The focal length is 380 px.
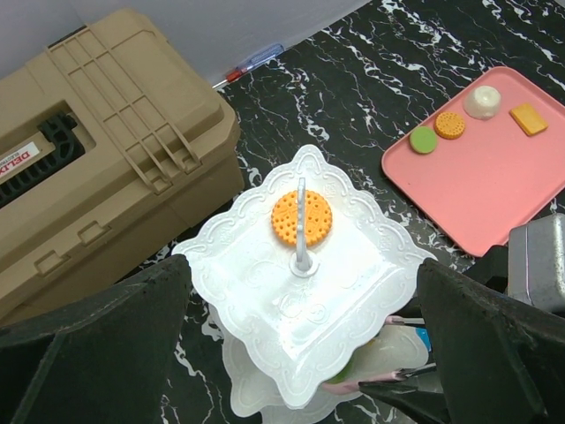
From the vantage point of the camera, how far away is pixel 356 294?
0.28 m

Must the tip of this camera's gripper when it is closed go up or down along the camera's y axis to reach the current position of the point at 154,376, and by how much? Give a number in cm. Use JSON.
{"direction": "down", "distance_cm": 3.1}

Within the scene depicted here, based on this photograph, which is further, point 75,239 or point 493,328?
point 75,239

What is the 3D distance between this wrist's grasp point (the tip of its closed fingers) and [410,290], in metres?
0.15

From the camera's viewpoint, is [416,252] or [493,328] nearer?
[493,328]

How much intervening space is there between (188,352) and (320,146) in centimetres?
36.8

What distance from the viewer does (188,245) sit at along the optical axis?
299 millimetres

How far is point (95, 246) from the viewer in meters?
0.42

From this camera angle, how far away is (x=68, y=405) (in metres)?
0.08

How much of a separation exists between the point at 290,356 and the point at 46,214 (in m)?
0.28

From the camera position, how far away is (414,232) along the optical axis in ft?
1.81

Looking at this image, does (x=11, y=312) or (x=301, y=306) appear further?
(x=11, y=312)

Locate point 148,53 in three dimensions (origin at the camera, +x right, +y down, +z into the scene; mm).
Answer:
(-151, -180, 445)

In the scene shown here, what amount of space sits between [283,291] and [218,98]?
10.11 inches

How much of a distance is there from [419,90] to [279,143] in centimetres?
26.1

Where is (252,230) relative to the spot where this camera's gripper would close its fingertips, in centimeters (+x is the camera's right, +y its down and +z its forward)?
(-3.0, -0.4, 15.0)

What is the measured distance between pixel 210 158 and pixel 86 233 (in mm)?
149

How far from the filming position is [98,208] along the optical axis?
403 millimetres

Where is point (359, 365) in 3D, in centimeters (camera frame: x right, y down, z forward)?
(7.5, 14.9, 36.4)

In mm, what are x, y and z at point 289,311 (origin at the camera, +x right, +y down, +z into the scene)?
(5, 72, 277)

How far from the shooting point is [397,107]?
63.7cm

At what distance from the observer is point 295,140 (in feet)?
2.08

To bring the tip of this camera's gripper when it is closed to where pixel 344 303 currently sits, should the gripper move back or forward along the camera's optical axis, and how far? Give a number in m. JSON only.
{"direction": "forward", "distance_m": 0.126}

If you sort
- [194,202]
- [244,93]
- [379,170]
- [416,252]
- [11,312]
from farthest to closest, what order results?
[244,93] > [379,170] > [194,202] > [11,312] > [416,252]

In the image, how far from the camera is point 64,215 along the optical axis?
38.6cm

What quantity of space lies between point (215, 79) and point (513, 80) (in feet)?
1.71

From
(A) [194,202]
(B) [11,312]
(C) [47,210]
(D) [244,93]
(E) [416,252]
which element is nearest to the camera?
(E) [416,252]
